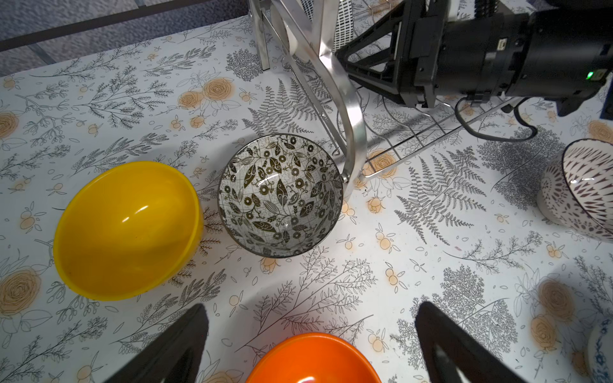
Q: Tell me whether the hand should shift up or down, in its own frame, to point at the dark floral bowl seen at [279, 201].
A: Down
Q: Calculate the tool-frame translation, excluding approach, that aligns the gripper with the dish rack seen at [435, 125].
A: Right: 18.6 cm, then up: 2.4 cm
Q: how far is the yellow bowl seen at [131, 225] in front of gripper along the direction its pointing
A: 11.8 cm
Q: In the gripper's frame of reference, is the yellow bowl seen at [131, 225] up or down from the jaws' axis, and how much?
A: Down: 4.1 cm
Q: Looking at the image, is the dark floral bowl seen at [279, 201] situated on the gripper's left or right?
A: Left
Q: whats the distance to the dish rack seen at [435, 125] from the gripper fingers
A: 32.3 cm
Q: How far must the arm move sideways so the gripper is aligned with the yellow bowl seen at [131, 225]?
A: Left: 18.2 cm
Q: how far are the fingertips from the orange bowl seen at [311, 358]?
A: 12.3 cm
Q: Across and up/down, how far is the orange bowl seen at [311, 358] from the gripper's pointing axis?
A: Right: 0.2 cm, then down: 11.6 cm
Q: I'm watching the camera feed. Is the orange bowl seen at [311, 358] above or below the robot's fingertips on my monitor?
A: Below
